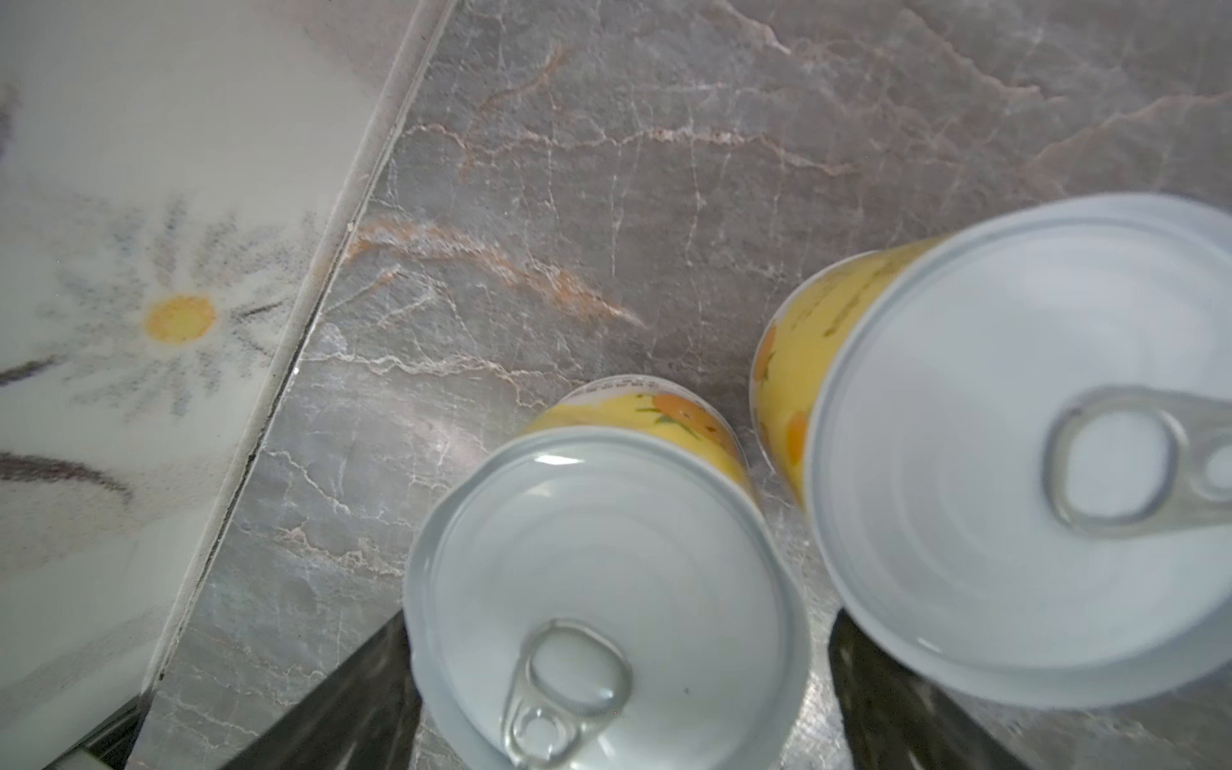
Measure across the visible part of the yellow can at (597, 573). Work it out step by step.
Physical span ≈ 7.1 cm
Edge pixels: (405, 573), (787, 573)
Span in pixels = 787 - 405 = 382 px
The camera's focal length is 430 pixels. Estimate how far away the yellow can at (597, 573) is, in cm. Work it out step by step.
Distance from the camera = focal length × physical span / span in pixels = 430 × 7.1 / 382 = 8.0 cm
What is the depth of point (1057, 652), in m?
0.070
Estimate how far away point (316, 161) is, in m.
0.161
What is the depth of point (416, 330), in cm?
13.9
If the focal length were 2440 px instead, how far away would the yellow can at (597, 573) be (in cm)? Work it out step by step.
Distance from the camera = focal length × physical span / span in pixels = 2440 × 7.1 / 382 = 45.4 cm
